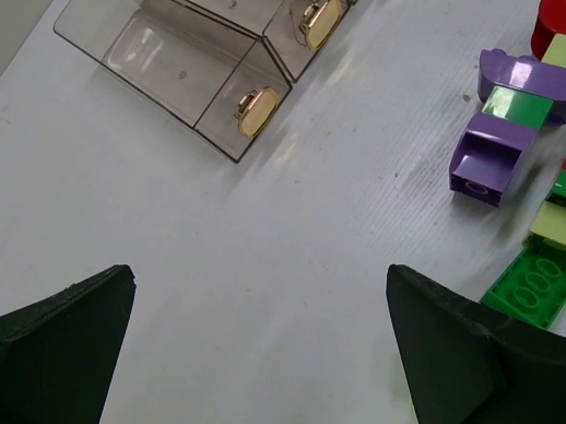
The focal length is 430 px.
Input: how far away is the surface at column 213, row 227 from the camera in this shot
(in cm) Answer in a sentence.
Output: From the viewpoint of this photo, the surface at column 213, row 227 is 34.5 cm away.
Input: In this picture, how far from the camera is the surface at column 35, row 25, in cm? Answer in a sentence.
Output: The camera sees the surface at column 35, row 25 at a depth of 51.8 cm.
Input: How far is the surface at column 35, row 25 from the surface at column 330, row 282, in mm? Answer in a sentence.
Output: The surface at column 330, row 282 lies at a distance from the surface at column 35, row 25 of about 488 mm.
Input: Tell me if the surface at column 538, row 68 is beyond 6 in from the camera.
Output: Yes
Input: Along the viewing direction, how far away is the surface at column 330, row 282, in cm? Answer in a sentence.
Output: Seen from the camera, the surface at column 330, row 282 lies at a depth of 29.7 cm.
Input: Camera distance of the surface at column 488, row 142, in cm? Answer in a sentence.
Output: In camera coordinates, the surface at column 488, row 142 has a depth of 22.8 cm.
